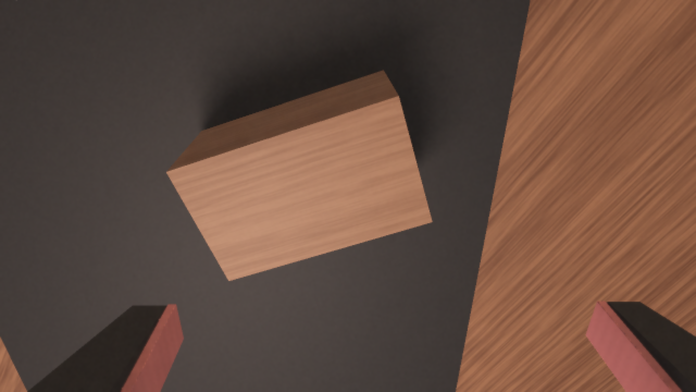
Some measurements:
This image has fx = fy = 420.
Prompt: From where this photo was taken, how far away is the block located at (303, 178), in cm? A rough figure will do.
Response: 16

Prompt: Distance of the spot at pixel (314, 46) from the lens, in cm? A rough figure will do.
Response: 19

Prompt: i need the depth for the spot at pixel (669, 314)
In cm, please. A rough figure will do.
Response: 27

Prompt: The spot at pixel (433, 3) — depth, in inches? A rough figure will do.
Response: 7

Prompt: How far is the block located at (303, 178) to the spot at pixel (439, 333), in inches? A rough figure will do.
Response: 6

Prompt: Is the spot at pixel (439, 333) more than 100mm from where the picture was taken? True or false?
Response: true

